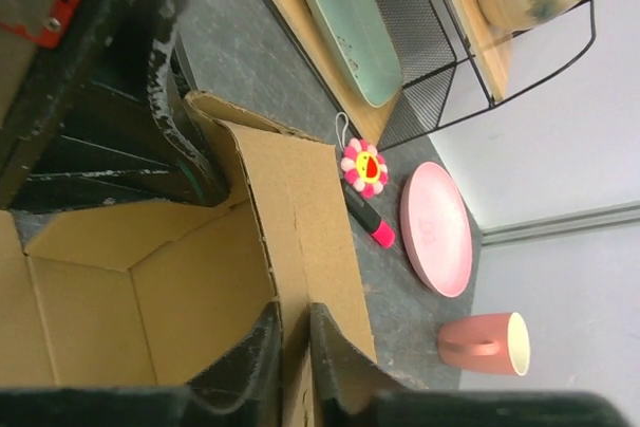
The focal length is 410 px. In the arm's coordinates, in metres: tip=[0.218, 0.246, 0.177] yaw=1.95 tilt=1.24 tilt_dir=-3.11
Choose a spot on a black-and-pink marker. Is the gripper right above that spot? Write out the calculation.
Black-and-pink marker: at (359, 208)
Where the gripper would land: (124, 329)
Gap right in the image ≈ 0.264 m
Gap up in the image ≈ 0.146 m
Image right, in the arm's axes = (cos(yaw), sin(yaw)) = (cos(1.95), sin(1.95)) = (-0.370, 0.929)
Image up, in the arm's axes = (-sin(yaw), cos(yaw)) = (-0.929, -0.370)
Move = gap right × image right + gap up × image up = 0.264 × (-0.370, 0.929) + 0.146 × (-0.929, -0.370) = (-0.233, 0.191) m
New position = tip + move = (0.218, 0.246) + (-0.233, 0.191) = (-0.015, 0.437) m
Length of the move = √((-0.233)² + 0.191²) = 0.301 m
Lined up (within 0.02 m)? 0.301 ≥ 0.02, so no
